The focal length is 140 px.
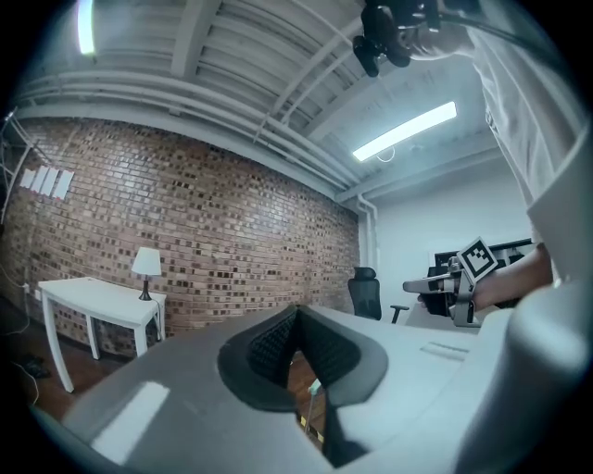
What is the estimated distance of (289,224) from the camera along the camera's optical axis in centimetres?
179.2

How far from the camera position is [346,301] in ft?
7.475

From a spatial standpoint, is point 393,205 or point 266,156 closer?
point 266,156

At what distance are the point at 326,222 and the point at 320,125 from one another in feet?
4.621

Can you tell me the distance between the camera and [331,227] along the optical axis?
90.77 inches

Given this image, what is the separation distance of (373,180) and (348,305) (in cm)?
221.3

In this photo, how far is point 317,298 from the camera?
189.0cm

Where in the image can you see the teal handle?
(314, 386)

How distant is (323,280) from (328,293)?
0.775 feet

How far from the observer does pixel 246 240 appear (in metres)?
1.429

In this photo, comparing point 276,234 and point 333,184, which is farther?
point 333,184

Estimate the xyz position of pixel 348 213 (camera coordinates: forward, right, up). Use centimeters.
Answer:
(272.5, 107.7, 49.1)

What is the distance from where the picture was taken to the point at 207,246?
1179mm

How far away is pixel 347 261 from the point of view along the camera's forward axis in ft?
8.080

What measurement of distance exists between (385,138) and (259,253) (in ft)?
5.978

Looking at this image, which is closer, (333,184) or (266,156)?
(266,156)

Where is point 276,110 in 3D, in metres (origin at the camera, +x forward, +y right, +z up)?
(1.184, -0.209, 1.365)

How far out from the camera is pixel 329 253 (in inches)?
85.85
